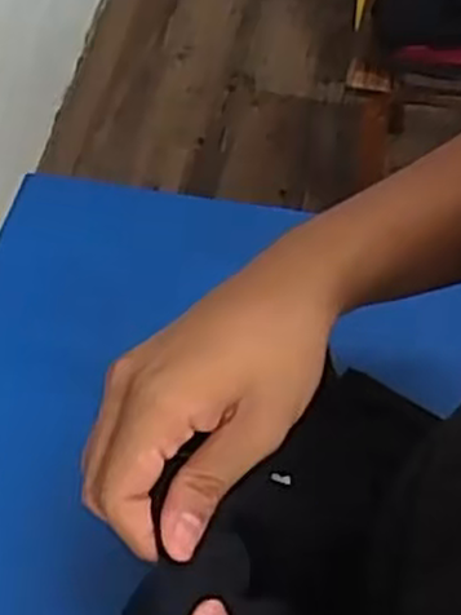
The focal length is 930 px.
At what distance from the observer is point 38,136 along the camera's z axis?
205.3 cm

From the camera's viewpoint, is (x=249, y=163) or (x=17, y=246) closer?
(x=17, y=246)

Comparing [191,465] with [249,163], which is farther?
[249,163]

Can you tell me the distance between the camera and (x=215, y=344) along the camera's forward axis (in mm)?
408

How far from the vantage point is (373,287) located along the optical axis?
0.456 m

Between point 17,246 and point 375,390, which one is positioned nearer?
point 375,390

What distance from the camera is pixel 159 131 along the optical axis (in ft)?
6.301

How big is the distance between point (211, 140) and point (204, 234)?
3.401 feet

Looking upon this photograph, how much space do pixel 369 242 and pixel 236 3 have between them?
1826 millimetres

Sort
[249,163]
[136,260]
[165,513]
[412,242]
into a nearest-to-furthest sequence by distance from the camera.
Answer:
[165,513] → [412,242] → [136,260] → [249,163]

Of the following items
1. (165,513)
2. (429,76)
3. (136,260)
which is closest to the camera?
(165,513)

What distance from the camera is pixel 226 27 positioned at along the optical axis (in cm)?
212.3

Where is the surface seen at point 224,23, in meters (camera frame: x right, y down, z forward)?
(-0.017, -0.659, 2.129)

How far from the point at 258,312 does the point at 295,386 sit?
37 millimetres

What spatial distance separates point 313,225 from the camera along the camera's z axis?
46.1cm

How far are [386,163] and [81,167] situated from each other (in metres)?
0.574

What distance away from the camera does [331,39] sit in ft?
6.393

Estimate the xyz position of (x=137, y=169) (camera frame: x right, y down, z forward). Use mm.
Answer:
(-184, -278, 1888)

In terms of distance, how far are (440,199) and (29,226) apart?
54.0cm

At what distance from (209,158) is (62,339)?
104.6 cm

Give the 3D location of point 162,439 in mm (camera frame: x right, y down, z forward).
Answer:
(-27, 54, 401)

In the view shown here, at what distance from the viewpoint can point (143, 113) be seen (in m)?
1.903

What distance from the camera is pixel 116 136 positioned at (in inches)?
73.49
